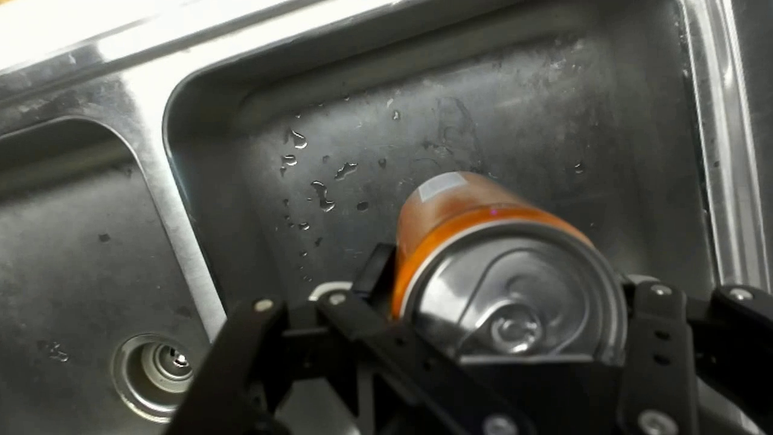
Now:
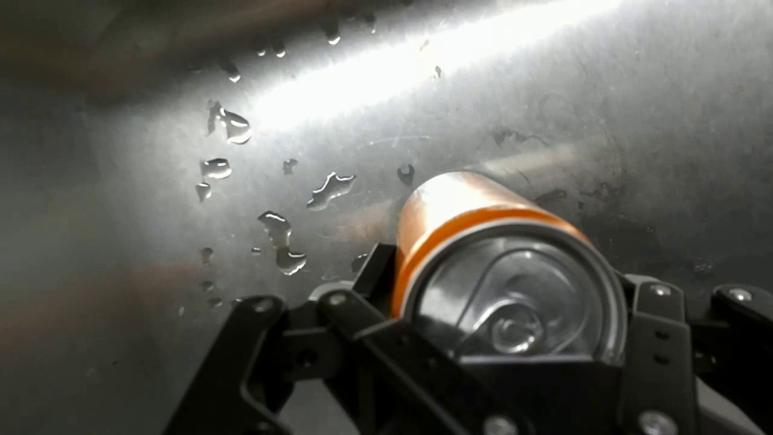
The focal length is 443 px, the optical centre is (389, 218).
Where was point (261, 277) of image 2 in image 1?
[311, 213]
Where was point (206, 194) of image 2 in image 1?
[285, 174]
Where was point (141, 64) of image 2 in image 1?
[254, 114]
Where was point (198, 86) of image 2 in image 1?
[280, 123]
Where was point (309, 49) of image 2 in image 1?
[333, 106]
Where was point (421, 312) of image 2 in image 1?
moved
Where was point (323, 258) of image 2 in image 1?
[341, 204]
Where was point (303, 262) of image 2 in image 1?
[331, 206]
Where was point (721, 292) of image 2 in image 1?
on the gripper
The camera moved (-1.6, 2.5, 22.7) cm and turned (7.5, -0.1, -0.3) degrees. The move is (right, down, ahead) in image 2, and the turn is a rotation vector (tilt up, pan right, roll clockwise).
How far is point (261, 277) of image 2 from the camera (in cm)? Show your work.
Match in image 1: (311, 213)
Lens distortion: small
Without the rotation = (311, 213) rotated by (-7.5, 0.1, 0.3) degrees = (311, 271)
Disparity in x = 311 - 261 = 50 px
Pixels from centre = 311 - 389 = -78 px
Depth = (focal length * move right - pixels from centre * move ahead) / disparity = (443 * (-1.6) - (-78) * 22.7) / 50 = (-708.8 - (-1770.6)) / 50 = 1061.8 / 50 = 21.2 cm
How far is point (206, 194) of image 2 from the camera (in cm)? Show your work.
Match in image 1: (285, 174)
Lens distortion: small
Without the rotation = (285, 174) rotated by (-7.5, 0.1, 0.3) degrees = (286, 232)
Disparity in x = 286 - 206 = 80 px
Pixels from centre = 286 - 389 = -103 px
Depth = (focal length * move right - pixels from centre * move ahead) / disparity = (443 * (-1.6) - (-103) * 22.7) / 80 = (-708.8 - (-2338.1)) / 80 = 1629.3 / 80 = 20.4 cm
